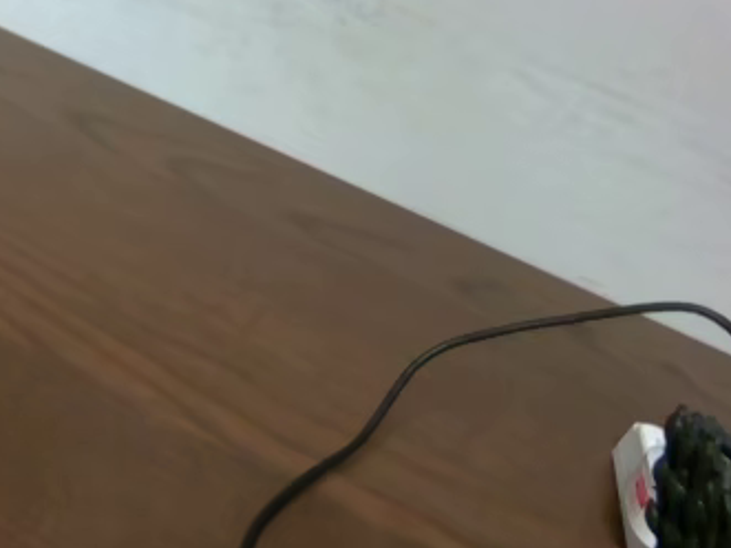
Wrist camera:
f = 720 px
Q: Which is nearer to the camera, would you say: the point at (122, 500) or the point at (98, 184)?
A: point at (122, 500)
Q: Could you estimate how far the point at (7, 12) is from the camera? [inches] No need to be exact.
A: 25
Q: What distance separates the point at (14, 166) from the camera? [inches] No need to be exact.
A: 18
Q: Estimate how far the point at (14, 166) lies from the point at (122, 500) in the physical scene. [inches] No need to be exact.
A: 11
